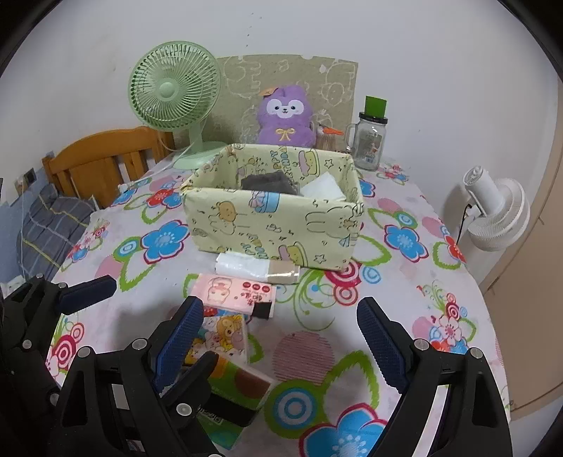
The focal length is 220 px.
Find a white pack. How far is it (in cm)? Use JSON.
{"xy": [322, 190], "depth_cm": 26.6}
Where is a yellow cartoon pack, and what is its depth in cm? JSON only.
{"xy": [223, 339], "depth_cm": 17.1}
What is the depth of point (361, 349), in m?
0.185
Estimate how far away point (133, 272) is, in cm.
24.8
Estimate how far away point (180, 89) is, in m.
0.320
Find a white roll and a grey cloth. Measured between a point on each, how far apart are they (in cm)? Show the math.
White roll: at (257, 267), depth ~ 24.4 cm
Grey cloth: at (269, 182), depth ~ 26.4 cm
Gap across the image ~ 10.3 cm
Depth gap = 26.4 - 24.4 = 2.0 cm
Straight-line distance = sqrt(gap across the image**2 + depth gap**2) = sqrt(10.3**2 + 2.0**2) = 10.5 cm
